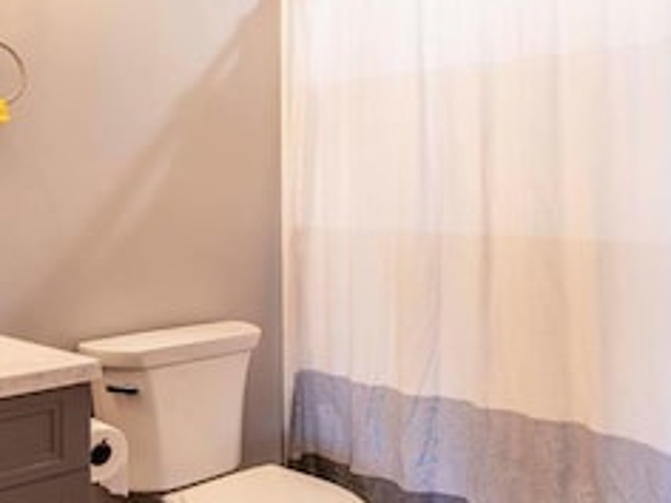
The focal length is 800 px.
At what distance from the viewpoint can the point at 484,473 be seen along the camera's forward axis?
1978 millimetres

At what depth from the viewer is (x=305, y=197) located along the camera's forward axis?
7.85ft

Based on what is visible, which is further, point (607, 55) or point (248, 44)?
point (248, 44)

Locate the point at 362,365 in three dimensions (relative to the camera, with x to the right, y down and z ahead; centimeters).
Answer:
(8, 31, 225)

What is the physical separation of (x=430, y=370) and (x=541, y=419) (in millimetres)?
337

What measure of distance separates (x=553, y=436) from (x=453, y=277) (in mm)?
450

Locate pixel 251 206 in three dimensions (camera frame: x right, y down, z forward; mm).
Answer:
(-239, -139, 2402)

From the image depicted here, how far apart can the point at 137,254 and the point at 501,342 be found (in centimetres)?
96

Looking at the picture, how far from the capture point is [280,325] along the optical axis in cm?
251

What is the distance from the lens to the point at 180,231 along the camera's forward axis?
2237 millimetres

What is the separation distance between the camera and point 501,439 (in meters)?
1.94

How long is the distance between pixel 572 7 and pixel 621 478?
3.39ft

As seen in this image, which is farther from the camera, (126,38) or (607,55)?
(126,38)

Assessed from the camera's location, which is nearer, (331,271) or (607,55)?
(607,55)

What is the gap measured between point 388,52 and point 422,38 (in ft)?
0.38

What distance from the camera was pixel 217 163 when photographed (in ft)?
7.58

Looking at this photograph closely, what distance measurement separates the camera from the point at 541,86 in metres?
1.80

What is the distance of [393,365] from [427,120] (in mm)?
656

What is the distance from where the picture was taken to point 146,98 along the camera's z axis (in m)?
2.15

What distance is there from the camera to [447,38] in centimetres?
199

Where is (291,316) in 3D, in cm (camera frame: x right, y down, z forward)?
(-12, 19, 245)
